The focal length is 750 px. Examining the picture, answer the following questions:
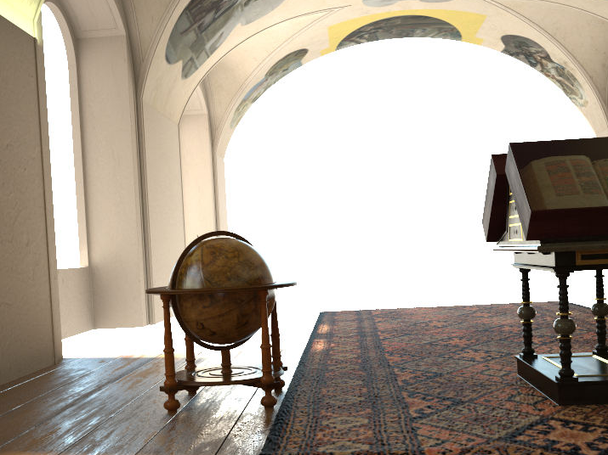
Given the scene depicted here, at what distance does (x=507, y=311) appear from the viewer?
12.7m

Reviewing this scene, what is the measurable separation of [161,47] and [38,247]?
20.7 ft

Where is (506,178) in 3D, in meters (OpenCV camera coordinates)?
(1.67, -0.40, 6.30)

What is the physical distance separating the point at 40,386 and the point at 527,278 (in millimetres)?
4839

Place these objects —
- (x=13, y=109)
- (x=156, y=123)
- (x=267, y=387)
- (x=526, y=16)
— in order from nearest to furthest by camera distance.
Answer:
(x=267, y=387) → (x=13, y=109) → (x=156, y=123) → (x=526, y=16)

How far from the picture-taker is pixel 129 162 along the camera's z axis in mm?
13566

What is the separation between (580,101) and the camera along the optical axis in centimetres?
2231

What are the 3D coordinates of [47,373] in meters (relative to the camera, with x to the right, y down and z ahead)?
(-2.91, 1.65, 8.42)

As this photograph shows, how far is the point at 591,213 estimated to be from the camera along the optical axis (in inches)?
203

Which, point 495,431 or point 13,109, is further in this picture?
point 13,109

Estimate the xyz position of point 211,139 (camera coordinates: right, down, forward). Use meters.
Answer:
(-2.66, -2.51, 21.76)

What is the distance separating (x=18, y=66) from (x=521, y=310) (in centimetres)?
616

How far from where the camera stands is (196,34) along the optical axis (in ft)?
50.4

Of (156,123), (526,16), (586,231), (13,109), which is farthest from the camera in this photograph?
(526,16)

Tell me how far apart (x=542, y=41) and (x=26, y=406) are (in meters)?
18.0

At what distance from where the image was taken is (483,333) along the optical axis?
390 inches

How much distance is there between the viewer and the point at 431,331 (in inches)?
409

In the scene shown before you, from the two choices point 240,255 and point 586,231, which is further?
point 240,255

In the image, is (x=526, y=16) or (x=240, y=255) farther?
(x=526, y=16)

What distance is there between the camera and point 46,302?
9.02 meters

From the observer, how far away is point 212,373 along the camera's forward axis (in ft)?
20.6

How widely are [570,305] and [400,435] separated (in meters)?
9.48

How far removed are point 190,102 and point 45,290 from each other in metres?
12.9
